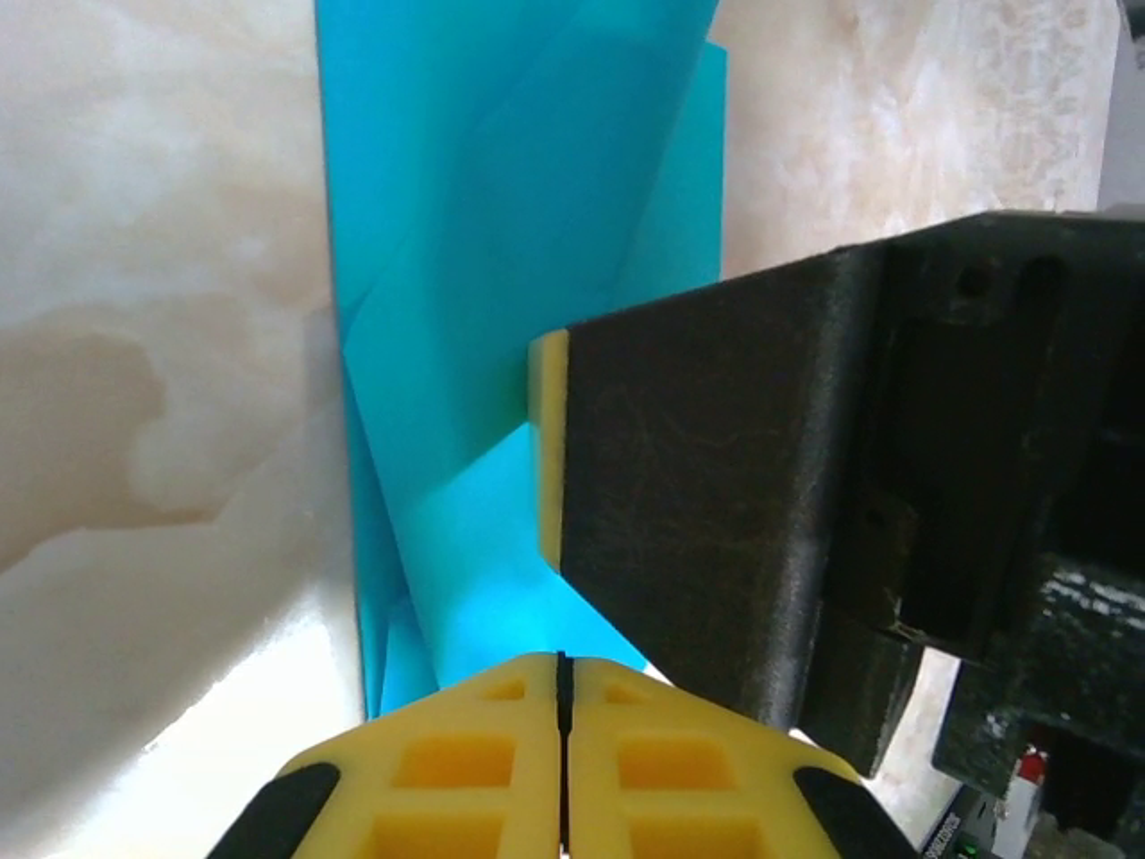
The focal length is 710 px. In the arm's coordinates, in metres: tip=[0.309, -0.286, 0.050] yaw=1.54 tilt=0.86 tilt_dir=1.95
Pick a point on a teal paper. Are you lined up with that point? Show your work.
Teal paper: at (526, 147)
Where the gripper would land if lowered straight down: (413, 618)
Error right in the image ≈ 0.024 m
Error up in the image ≈ 0.079 m
Image right, in the arm's axes = (cos(yaw), sin(yaw)) = (cos(1.54), sin(1.54)) = (0.031, 1.000)
Image up, in the arm's axes = (-sin(yaw), cos(yaw)) = (-1.000, 0.031)
Move = error right × image right + error up × image up = 0.024 × (0.031, 1.000) + 0.079 × (-1.000, 0.031) = (-0.078, 0.026) m
New position = tip + move = (0.309, -0.286) + (-0.078, 0.026) = (0.231, -0.260) m
Length of the move = √((-0.078)² + 0.026²) = 0.082 m
Lined up (within 0.02 m)? 0.082 ≥ 0.02, so no
